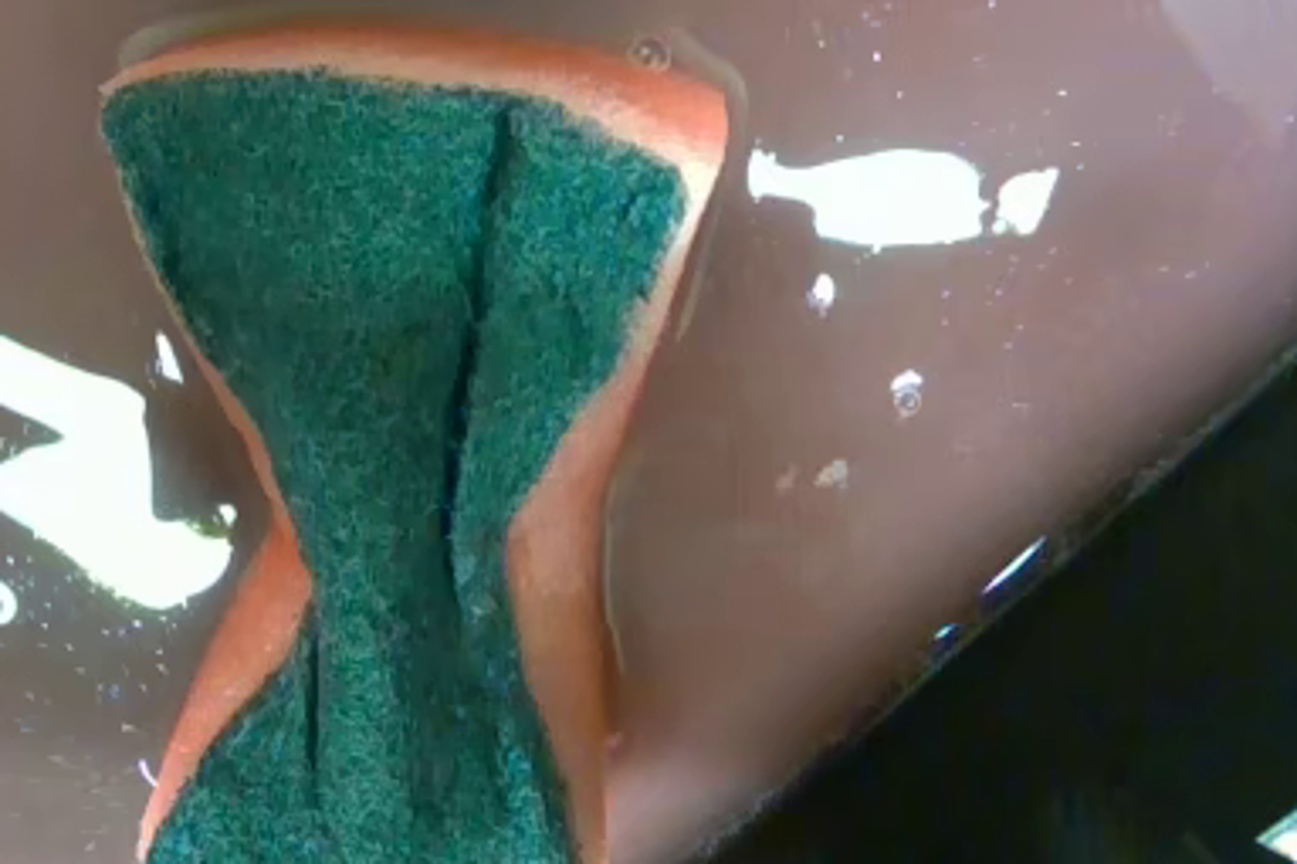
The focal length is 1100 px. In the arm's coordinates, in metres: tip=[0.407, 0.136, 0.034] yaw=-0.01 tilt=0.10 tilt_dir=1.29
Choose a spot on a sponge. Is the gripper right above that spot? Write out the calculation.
Sponge: pixel (391, 489)
Spot straight below the gripper: (500, 731)
Error right in the picture ≈ -0.009 m
Error up in the picture ≈ 0.025 m
Picture right, in the arm's axes = (cos(yaw), sin(yaw)) = (cos(-0.01), sin(-0.01)) = (1.000, -0.010)
Picture up, in the arm's axes = (-sin(yaw), cos(yaw)) = (0.010, 1.000)
Move = error right * picture right + error up * picture up = -0.009 * (1.000, -0.010) + 0.025 * (0.010, 1.000) = (-0.009, 0.025) m
New position = tip + move = (0.407, 0.136) + (-0.009, 0.025) = (0.398, 0.161) m
Distance to move = sqrt((-0.009)^2 + 0.025^2) = 0.027 m
Lined up (within 0.02 m)? 0.027 >= 0.02, so no
